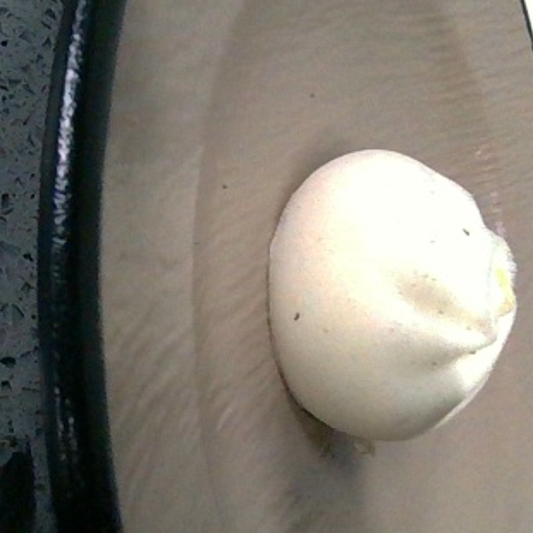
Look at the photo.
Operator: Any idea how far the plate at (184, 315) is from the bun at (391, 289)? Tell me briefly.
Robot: approx 1.7 in
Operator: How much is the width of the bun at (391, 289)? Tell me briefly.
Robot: Roughly 1.8 in.
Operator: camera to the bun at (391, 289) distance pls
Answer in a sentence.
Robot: Its depth is about 4.4 in.
